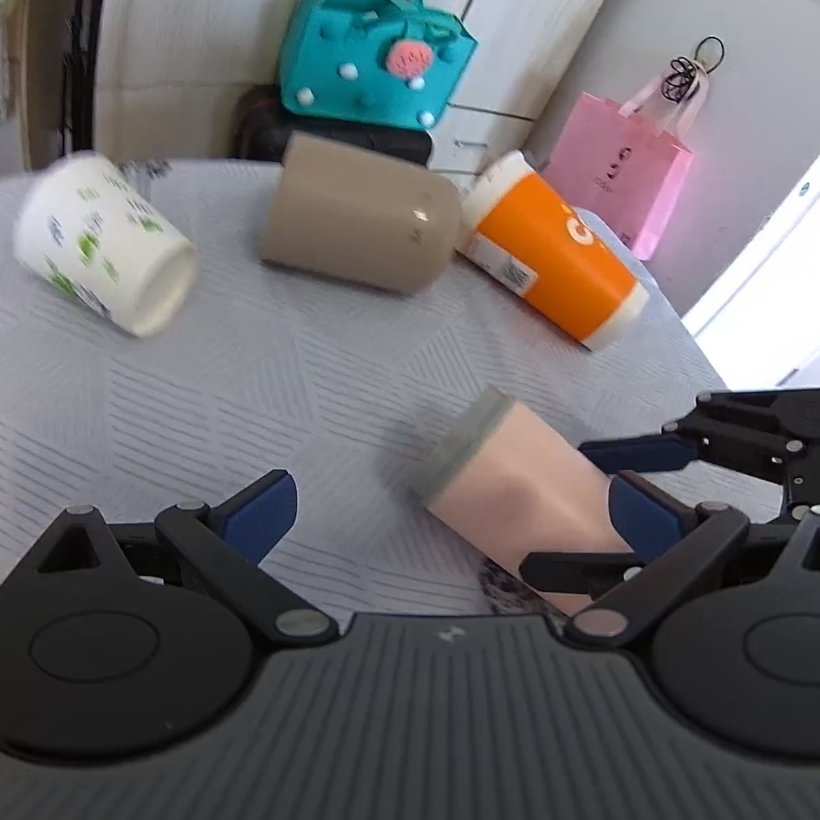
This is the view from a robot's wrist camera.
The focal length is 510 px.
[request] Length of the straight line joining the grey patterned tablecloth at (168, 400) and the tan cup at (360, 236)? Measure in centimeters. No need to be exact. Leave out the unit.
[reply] 13
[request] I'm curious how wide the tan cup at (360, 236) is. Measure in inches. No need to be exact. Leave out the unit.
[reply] 3
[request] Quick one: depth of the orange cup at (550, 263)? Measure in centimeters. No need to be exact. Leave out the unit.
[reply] 32
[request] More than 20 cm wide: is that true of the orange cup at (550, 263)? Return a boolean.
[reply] false
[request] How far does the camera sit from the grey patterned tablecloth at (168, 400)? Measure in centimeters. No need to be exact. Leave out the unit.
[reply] 21
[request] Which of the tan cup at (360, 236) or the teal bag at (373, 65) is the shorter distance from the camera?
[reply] tan cup
